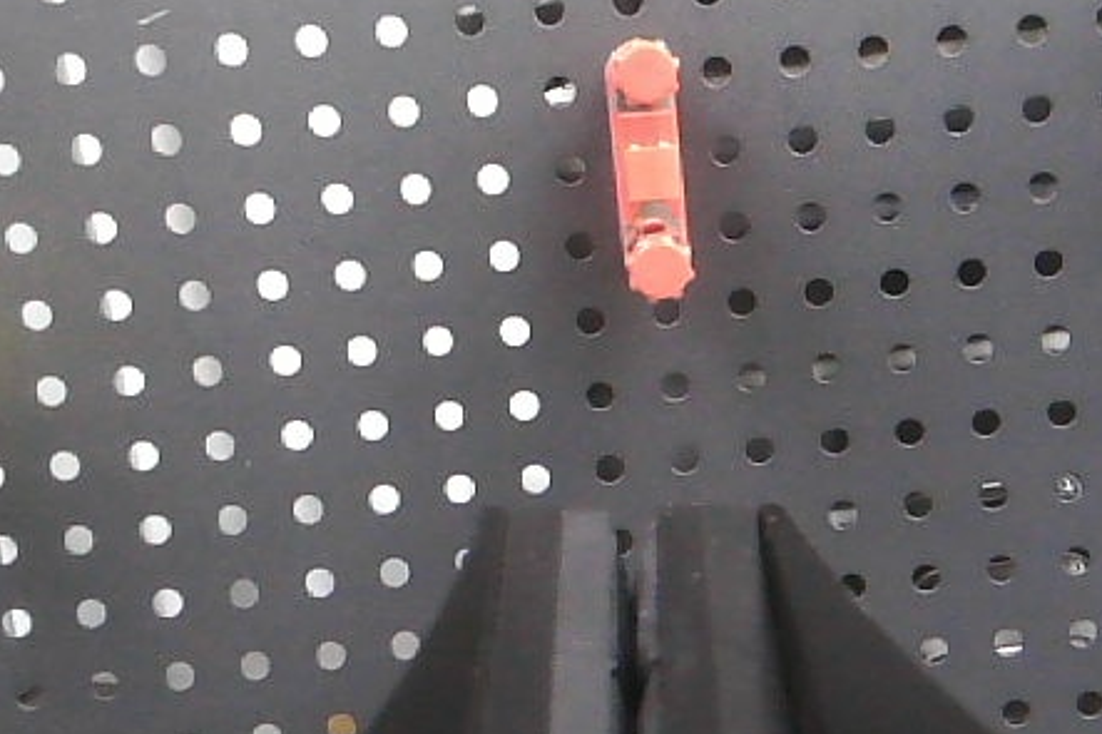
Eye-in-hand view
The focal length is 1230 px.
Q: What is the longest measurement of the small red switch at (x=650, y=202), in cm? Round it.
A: 5 cm
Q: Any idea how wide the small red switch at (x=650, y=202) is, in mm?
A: 13 mm
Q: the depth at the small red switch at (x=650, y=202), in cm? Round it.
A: 24 cm
